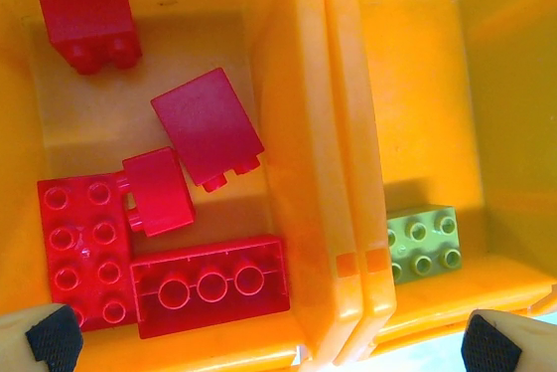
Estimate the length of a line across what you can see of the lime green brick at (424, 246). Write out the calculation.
True size ≈ 3.3 cm
Edge pixels: (417, 207), (430, 276)
Apparent size = √((430 − 417)² + (276 − 207)²) = 70 px
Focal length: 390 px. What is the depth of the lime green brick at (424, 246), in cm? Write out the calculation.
Distance = focal length × true size ÷ apparent size = 390 × 3.3 ÷ 70 = 18.4 cm
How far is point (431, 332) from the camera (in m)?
0.17
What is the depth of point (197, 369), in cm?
14.5
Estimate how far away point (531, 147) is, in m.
0.18
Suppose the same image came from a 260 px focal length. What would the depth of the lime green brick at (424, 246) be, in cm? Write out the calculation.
Distance = focal length × true size ÷ apparent size = 260 × 3.3 ÷ 70 = 12.3 cm
